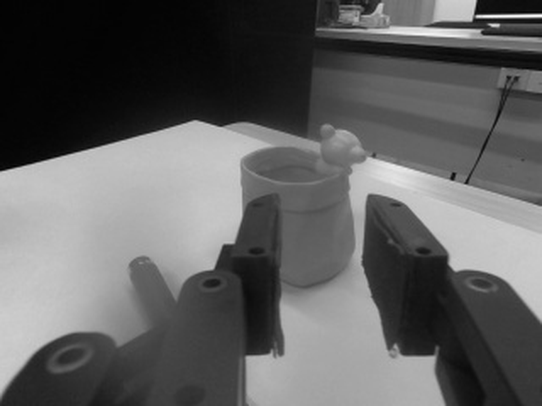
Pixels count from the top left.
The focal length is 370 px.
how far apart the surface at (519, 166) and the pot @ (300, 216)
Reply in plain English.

roughly 1.347 m

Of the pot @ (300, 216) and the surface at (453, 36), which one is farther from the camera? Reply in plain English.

It's the surface at (453, 36).

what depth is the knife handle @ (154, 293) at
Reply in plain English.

Somewhere near 0.232 m.

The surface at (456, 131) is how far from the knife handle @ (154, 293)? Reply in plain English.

The distance is about 1.399 m.

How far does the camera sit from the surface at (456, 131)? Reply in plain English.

It's roughly 1.351 m from the lens.

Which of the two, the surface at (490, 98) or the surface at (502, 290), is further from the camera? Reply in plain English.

The surface at (490, 98) lies farther out.

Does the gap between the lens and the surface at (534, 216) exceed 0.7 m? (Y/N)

N

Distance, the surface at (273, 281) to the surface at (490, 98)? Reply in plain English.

approx 1.436 m

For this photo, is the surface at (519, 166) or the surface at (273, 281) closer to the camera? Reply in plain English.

Pretty sure it's the surface at (273, 281).

